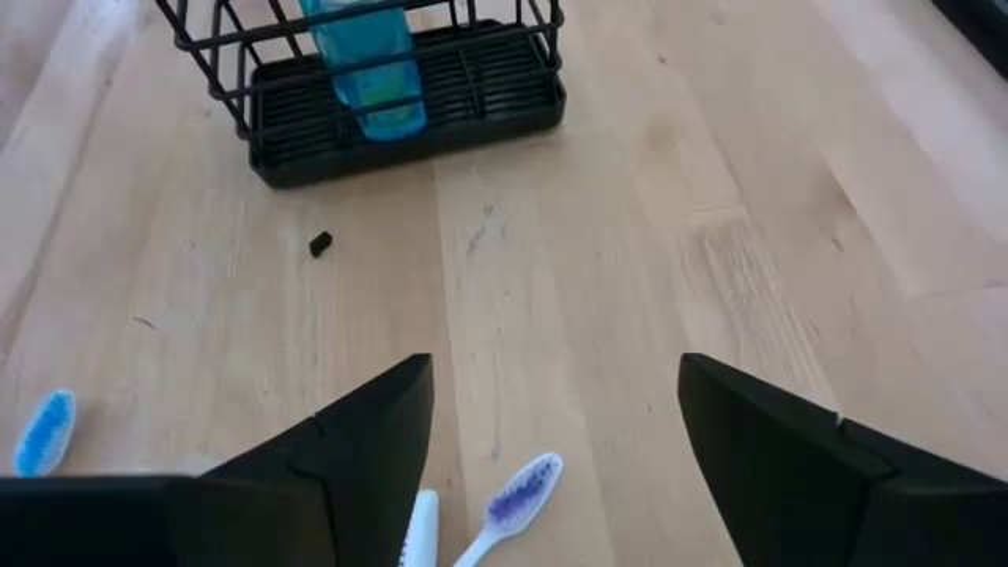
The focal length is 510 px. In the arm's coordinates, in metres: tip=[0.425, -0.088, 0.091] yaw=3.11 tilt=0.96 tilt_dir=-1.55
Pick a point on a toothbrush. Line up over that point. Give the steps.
Toothbrush: pixel (515, 504)
Where the gripper would land: (551, 462)
Error right in the picture ≈ -0.012 m
Error up in the picture ≈ -0.013 m
Picture right, in the arm's axes = (cos(yaw), sin(yaw)) = (cos(3.11), sin(3.11)) = (-1.000, 0.032)
Picture up, in the arm's axes = (-sin(yaw), cos(yaw)) = (-0.032, -1.000)
Move = error right * picture right + error up * picture up = -0.012 * (-1.000, 0.032) + (-0.013) * (-0.032, -1.000) = (0.012, 0.013) m
Goal = tip + move = (0.425, -0.088) + (0.012, 0.013) = (0.437, -0.075) m
Length of the move = sqrt(0.012^2 + 0.013^2) = 0.018 m
Lined up to begin with (within 0.02 m)? 0.018 < 0.02, so yes
